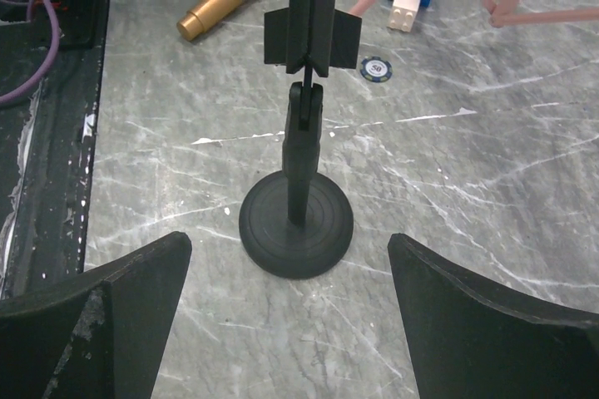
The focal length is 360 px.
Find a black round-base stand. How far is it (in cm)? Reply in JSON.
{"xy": [294, 251], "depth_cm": 32.7}
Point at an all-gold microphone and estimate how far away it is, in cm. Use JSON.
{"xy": [201, 24], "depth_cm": 44.2}
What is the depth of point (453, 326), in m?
0.09
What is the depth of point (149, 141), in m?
0.39
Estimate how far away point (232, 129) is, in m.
0.40
